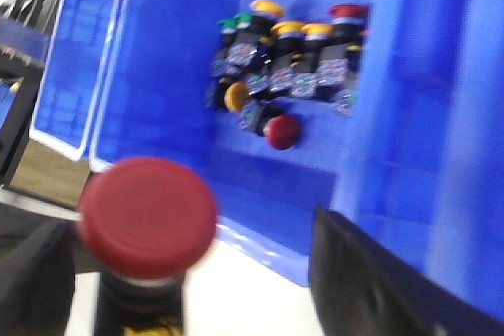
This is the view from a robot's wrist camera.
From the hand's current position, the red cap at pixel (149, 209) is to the left.
